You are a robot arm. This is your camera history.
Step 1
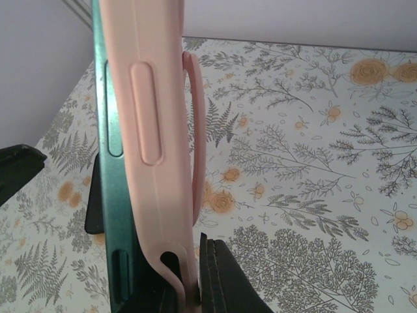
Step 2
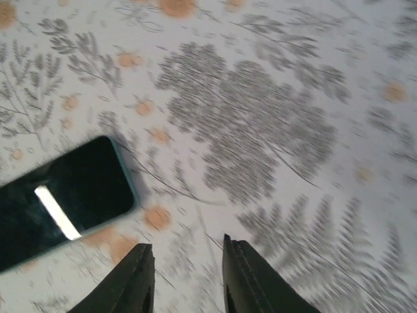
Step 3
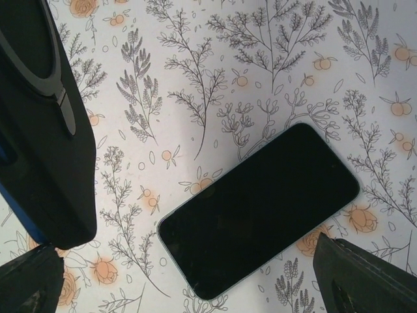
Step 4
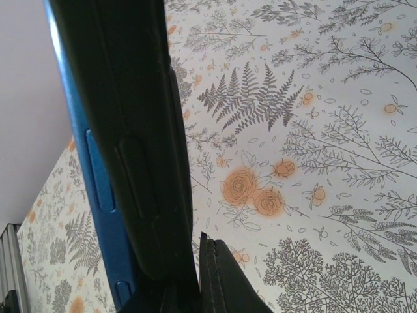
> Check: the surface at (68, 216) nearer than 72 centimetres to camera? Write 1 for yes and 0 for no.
1
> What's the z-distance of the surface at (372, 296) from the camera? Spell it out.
twenty-two centimetres
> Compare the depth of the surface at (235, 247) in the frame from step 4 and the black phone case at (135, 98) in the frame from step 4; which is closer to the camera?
the black phone case at (135, 98) in the frame from step 4
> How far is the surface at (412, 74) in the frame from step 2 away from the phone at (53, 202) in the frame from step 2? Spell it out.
thirty centimetres
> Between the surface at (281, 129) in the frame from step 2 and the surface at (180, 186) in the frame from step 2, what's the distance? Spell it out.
nine centimetres
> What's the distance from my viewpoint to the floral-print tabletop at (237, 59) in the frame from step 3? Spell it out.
twenty-four centimetres
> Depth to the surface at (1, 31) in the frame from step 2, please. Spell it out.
twenty-five centimetres
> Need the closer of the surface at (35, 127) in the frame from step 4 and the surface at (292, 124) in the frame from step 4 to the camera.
the surface at (292, 124) in the frame from step 4
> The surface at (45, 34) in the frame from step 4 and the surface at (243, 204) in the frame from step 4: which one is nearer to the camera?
the surface at (243, 204) in the frame from step 4
